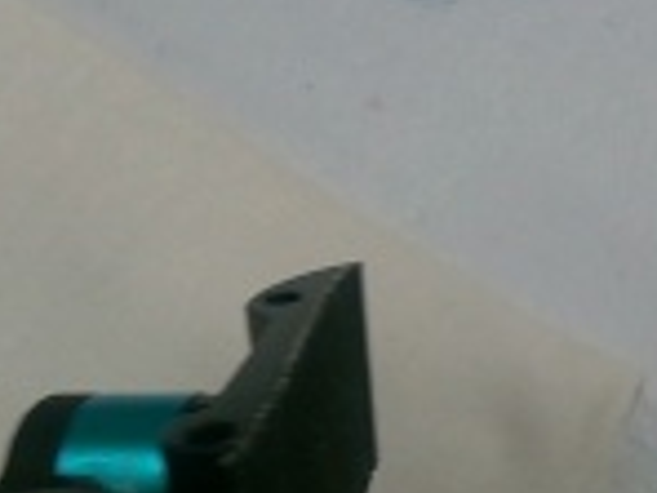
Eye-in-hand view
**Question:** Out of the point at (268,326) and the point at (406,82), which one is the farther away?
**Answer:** point at (406,82)

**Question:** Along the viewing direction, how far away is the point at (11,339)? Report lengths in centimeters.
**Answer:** 15.7

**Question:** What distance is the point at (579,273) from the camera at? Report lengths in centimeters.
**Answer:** 15.2

